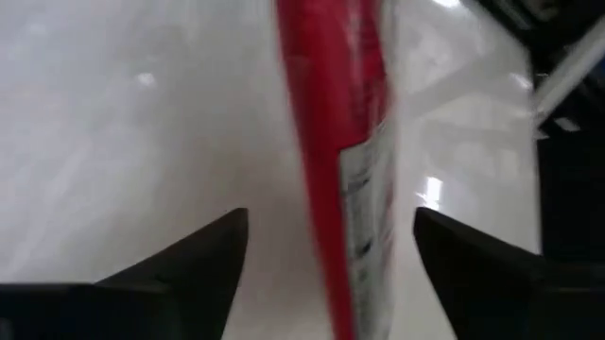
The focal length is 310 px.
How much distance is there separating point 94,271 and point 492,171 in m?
0.320

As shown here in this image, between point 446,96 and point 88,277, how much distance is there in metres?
0.298

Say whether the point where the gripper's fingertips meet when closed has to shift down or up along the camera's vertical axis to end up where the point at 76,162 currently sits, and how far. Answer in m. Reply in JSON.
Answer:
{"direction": "up", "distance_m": 0.024}

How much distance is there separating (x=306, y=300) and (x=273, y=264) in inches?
1.11

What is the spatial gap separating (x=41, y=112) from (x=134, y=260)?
7.5 centimetres

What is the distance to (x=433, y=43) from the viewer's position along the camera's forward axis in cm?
29.7

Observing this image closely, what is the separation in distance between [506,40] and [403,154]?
277 mm

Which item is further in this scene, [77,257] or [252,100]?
[252,100]

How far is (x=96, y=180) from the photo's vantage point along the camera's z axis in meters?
0.135

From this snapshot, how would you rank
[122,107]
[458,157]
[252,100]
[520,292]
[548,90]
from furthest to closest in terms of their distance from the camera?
[548,90], [458,157], [252,100], [122,107], [520,292]

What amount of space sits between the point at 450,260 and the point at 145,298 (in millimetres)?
77

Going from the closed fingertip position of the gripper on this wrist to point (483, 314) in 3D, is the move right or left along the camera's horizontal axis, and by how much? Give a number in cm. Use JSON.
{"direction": "right", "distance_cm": 3.3}

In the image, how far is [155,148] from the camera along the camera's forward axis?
5.91 inches

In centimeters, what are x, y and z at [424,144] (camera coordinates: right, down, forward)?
(9.9, -2.4, 25.3)

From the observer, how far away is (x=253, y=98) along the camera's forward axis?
18.4 cm

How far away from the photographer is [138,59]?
0.156 meters

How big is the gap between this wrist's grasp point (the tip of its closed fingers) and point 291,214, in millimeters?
71

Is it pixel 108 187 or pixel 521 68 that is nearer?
pixel 108 187

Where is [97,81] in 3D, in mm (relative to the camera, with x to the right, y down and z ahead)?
(-98, -44, 144)

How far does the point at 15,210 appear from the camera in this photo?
119 millimetres

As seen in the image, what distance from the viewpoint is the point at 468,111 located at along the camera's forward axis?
0.299m

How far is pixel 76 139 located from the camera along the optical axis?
0.441 feet

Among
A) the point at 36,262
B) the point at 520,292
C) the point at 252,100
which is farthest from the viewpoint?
the point at 252,100

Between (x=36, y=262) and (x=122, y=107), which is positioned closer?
(x=36, y=262)

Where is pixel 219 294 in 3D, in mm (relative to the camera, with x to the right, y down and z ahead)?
(-23, 32, 82)

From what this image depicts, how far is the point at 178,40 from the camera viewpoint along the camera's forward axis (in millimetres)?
169

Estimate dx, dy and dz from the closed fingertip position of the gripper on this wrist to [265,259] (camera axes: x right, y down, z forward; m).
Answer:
(-0.031, 0.027, 0.055)
